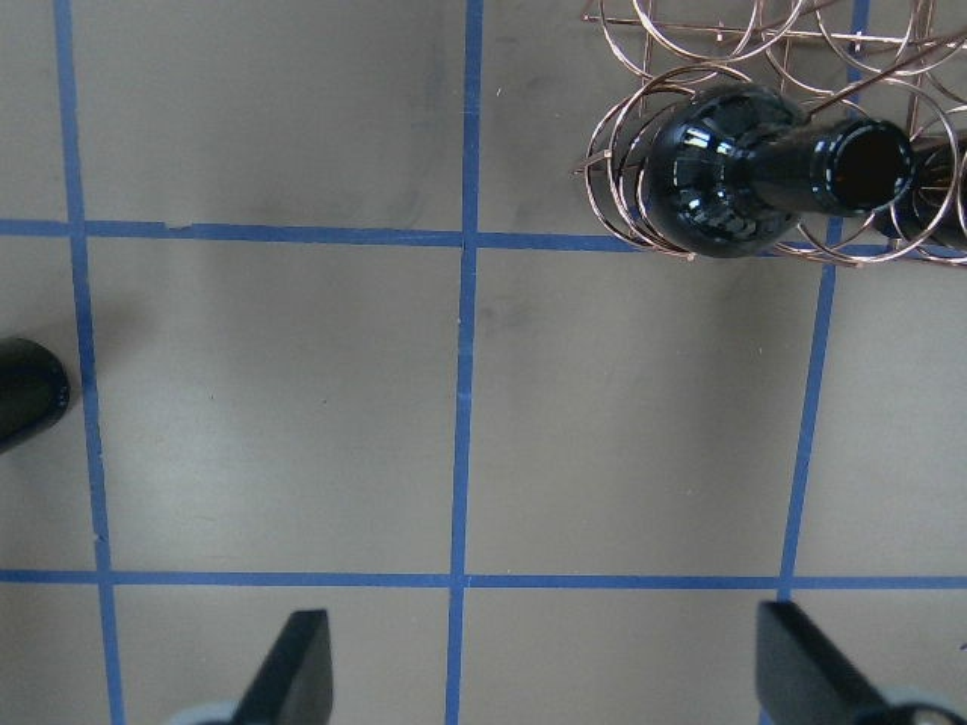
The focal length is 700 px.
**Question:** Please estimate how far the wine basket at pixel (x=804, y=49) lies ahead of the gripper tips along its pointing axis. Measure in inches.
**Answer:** 11.4

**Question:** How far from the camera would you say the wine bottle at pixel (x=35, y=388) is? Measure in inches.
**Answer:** 16.4

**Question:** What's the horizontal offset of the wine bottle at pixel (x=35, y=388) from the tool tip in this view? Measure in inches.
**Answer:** left: 11.2

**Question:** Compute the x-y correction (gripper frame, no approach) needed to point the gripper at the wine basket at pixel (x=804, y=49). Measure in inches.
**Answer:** right: 7.2, then up: 8.9

